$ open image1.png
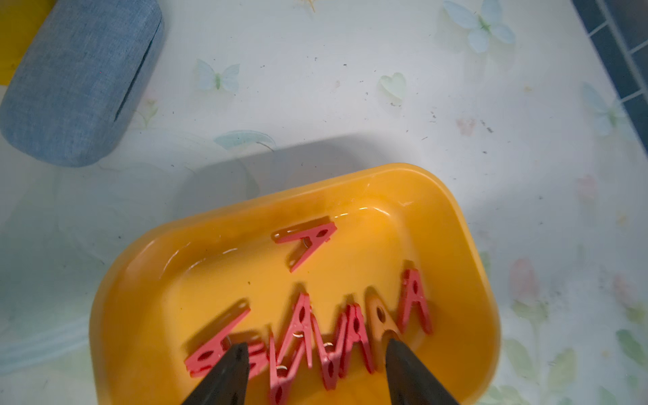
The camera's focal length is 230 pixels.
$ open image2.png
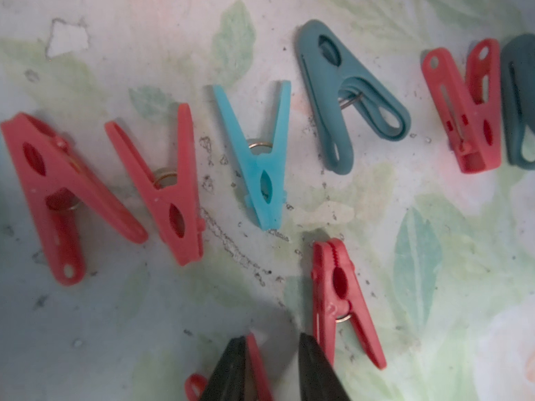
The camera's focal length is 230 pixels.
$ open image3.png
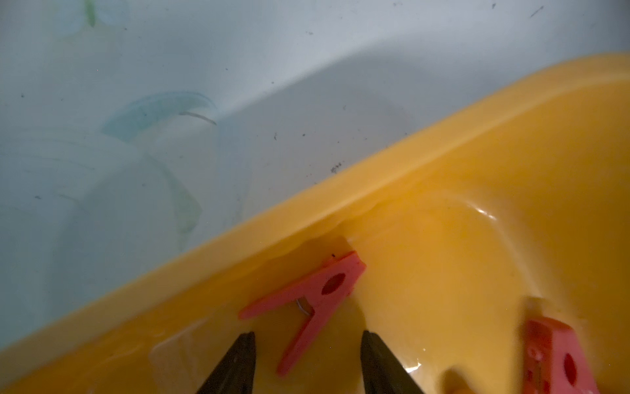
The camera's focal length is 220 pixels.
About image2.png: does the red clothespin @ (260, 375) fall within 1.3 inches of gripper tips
yes
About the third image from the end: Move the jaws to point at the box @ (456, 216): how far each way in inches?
4.0 inches right / 0.4 inches up
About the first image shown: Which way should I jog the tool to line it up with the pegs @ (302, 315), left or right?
left
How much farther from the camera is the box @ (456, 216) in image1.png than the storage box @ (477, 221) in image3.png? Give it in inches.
2.6 inches
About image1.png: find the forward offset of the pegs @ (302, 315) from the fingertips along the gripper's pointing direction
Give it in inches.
roughly 3.0 inches
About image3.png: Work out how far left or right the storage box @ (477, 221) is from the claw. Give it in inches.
3.1 inches right
